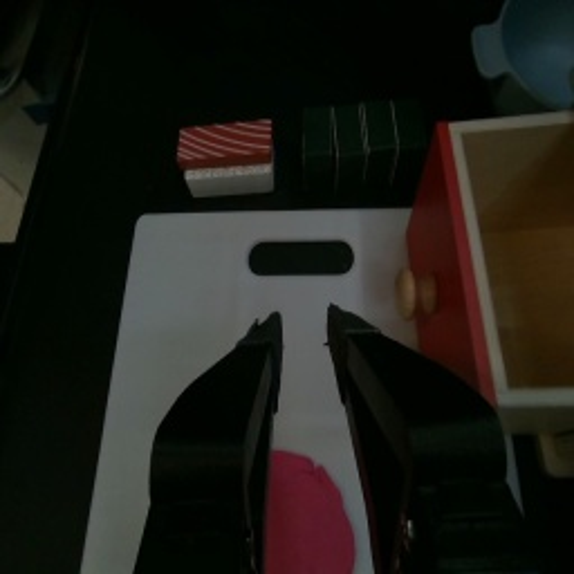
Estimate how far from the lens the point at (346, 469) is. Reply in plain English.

The point at (346, 469) has a depth from the camera of 0.233 m.

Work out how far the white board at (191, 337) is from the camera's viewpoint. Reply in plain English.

The white board at (191, 337) is at a depth of 0.273 m.

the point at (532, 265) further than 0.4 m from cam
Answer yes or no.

No

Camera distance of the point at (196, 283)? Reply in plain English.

Looking through the camera, the point at (196, 283) is about 0.288 m away.

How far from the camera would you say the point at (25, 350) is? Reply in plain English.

From the viewpoint of this photo, the point at (25, 350) is 0.283 m away.

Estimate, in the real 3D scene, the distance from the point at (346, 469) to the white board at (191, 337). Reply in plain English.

Measured in 3D, the distance from the point at (346, 469) to the white board at (191, 337) is 0.136 m.

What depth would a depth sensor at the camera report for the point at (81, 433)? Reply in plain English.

In camera coordinates, the point at (81, 433) has a depth of 0.257 m.

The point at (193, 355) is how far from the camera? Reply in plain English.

Along the camera's viewing axis, the point at (193, 355) is 0.268 m out.

